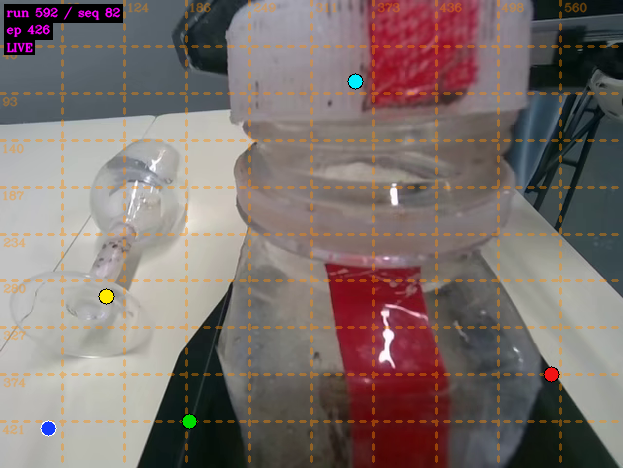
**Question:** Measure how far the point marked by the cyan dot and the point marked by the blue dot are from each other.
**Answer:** I get 24.7 cm.

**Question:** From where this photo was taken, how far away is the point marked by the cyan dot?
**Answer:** Around 6.3 cm.

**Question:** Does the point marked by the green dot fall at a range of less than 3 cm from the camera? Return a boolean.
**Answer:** False

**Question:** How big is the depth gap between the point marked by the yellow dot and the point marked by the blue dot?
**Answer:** My estimate is 4.8 cm.

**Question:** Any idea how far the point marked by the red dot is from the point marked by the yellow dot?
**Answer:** I'd say 26.0 cm.

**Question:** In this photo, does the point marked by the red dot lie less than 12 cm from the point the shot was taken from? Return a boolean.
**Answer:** True

